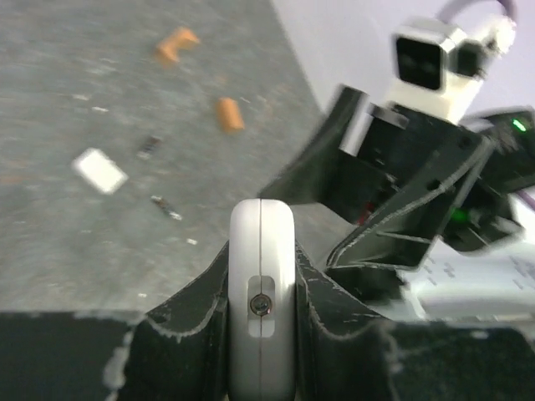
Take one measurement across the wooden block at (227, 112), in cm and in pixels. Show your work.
Physical span ≈ 5.5 cm
Opposite edges: (223, 98), (234, 130)
Apparent span = √((234 − 223)² + (130 − 98)²) = 34 px
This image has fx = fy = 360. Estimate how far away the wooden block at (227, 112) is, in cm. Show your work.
Depth = focal length × physical span ÷ apparent span = 360 × 5.5 ÷ 34 = 58.2 cm
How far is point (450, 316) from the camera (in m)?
0.543
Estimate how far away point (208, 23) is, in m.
0.632
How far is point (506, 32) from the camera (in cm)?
24.7
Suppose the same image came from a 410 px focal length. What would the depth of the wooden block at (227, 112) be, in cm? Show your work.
Depth = focal length × physical span ÷ apparent span = 410 × 5.5 ÷ 34 = 66.3 cm
